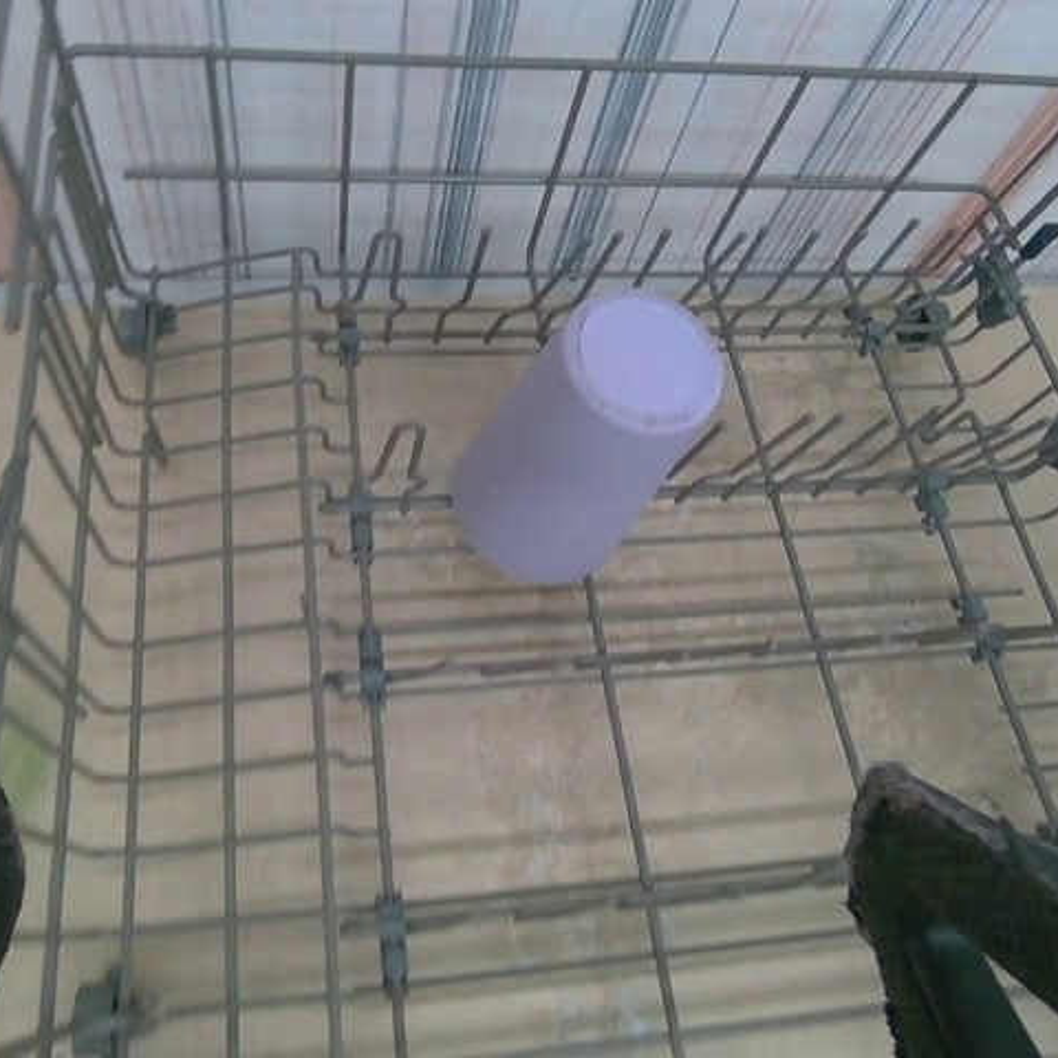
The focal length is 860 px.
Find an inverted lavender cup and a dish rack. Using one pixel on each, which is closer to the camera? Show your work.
Inverted lavender cup: at (587, 441), depth ≈ 30.3 cm
Dish rack: at (358, 657), depth ≈ 41.7 cm
Comparison: 30.3 < 41.7
Closer: inverted lavender cup
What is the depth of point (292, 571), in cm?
43.2
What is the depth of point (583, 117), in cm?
46.6
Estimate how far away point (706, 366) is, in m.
0.306
